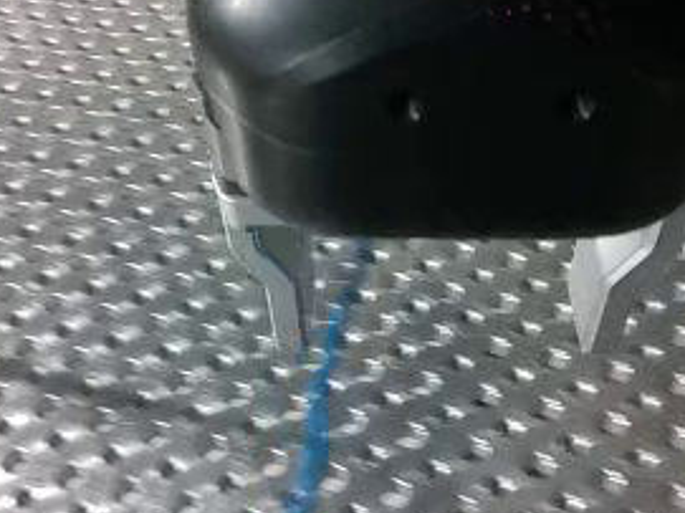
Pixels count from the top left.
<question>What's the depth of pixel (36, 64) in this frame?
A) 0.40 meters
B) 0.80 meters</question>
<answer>A)</answer>
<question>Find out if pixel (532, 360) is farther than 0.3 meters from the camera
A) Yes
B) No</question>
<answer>B)</answer>
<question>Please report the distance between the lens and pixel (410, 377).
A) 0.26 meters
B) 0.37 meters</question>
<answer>A)</answer>
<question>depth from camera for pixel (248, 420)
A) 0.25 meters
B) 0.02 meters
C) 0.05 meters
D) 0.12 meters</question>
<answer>A)</answer>
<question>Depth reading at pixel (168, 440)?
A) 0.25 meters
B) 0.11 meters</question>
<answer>A)</answer>
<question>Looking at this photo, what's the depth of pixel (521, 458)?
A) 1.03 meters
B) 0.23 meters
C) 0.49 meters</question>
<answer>B)</answer>
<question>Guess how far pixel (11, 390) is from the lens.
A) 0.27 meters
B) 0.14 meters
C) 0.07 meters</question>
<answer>A)</answer>
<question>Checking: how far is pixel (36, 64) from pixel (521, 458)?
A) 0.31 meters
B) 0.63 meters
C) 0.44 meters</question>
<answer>A)</answer>
